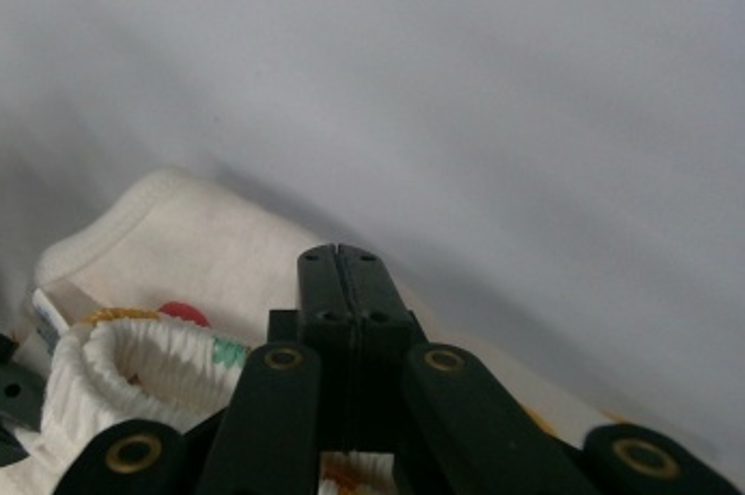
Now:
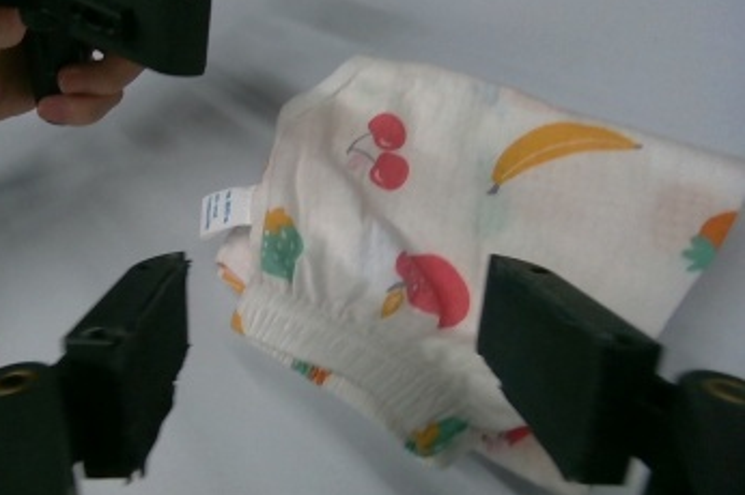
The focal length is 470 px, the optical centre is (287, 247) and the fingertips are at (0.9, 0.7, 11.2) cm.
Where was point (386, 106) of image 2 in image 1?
[183, 289]
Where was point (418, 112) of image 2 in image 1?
[231, 302]
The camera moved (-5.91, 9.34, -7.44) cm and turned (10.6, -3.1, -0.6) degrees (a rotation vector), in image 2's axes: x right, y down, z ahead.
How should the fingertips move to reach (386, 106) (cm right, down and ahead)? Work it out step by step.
Same point in image 1: (183, 289)
Lens distortion: small
Corrected for the turn = (183, 289) rotated by (-10.6, 3.1, 0.6) degrees = (205, 377)
Shift in y = 377 - 106 = 271 px
Pixels from centre = 377 - 247 = 130 px
Depth = (focal length * move down - pixels from centre * move ahead) / shift = (470 * 9.34 - 130 * (-7.44)) / 271 = (4389.8 - (-967.2)) / 271 = 5357 / 271 = 19.8 cm
Right of the camera = (x - centre x) * depth / focal length = (386 - 287) * 19.8 / 470 = 4.2 cm
Down from the camera = (y - centre y) * depth / focal length = (106 - 247) * 19.8 / 470 = -5.9 cm
Offset = (right, down, depth) - fingertips = (4.2, -5.9, 19.8) - (0.9, 0.7, 11.2) = (3.3, -6.6, 8.6) cm
Would the fingertips close on that exact spot? no
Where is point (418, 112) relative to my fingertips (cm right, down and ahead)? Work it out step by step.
Same point in image 1: (231, 302)
Lens distortion: small
Corrected for the turn = (231, 302) rotated by (-10.6, 3.1, 0.6) degrees = (254, 392)
Shift in y = 392 - 112 = 280 px
Pixels from centre = 392 - 247 = 145 px
Depth = (focal length * move down - pixels from centre * move ahead) / shift = (470 * 9.34 - 145 * (-7.44)) / 280 = (4389.8 - (-1078.8)) / 280 = 5468.6 / 280 = 19.5 cm
Right of the camera = (x - centre x) * depth / focal length = (418 - 287) * 19.5 / 470 = 5.4 cm
Down from the camera = (y - centre y) * depth / focal length = (112 - 247) * 19.5 / 470 = -5.6 cm
Offset = (right, down, depth) - fingertips = (5.4, -5.6, 19.5) - (0.9, 0.7, 11.2) = (4.5, -6.3, 8.3) cm
Would the fingertips close on that exact spot? no
